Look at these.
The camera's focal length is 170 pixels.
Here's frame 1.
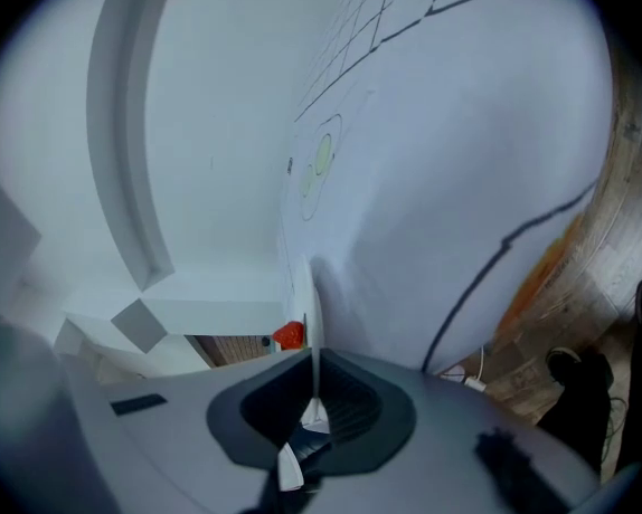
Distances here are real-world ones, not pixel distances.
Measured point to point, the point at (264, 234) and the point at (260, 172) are 27.2 cm apart.
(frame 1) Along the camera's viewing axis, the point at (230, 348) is 141.3 cm out.
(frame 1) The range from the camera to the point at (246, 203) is 64.2 cm.
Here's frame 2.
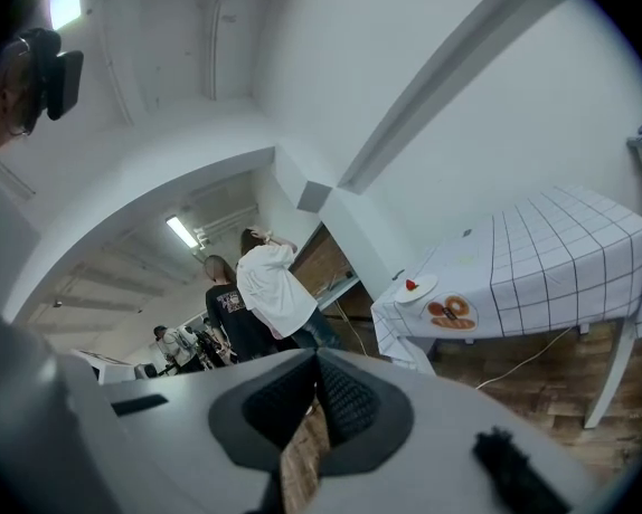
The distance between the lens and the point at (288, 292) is 110.9 cm.
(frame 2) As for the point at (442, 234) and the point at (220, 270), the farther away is the point at (220, 270).
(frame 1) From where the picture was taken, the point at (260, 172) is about 58.0 cm away.
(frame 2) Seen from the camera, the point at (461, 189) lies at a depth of 70.2 cm.
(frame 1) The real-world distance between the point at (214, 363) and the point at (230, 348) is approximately 39.7 cm.
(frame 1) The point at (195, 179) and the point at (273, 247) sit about 44.9 cm from each other.
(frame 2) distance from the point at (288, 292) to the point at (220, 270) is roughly 94.9 cm
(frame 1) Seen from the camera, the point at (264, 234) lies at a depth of 74.6 cm.
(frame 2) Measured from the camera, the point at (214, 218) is 303.2 cm away.
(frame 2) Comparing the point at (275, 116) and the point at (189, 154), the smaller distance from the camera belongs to the point at (189, 154).
